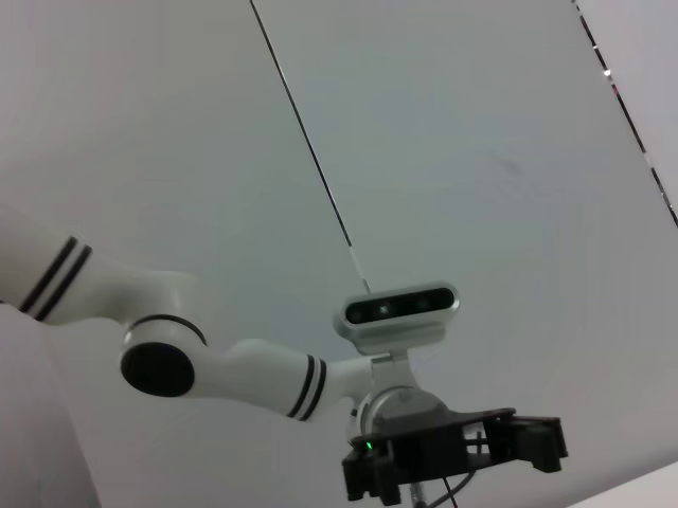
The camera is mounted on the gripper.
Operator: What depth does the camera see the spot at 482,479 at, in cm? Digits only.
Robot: 78.8
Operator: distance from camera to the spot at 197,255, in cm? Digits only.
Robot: 79.1
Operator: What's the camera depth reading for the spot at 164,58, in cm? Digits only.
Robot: 82.2
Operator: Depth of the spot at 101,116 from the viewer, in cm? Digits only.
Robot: 80.8
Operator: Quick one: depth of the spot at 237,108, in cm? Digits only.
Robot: 81.6
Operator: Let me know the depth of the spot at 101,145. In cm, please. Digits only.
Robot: 80.3
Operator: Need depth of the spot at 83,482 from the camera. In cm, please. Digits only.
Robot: 78.2
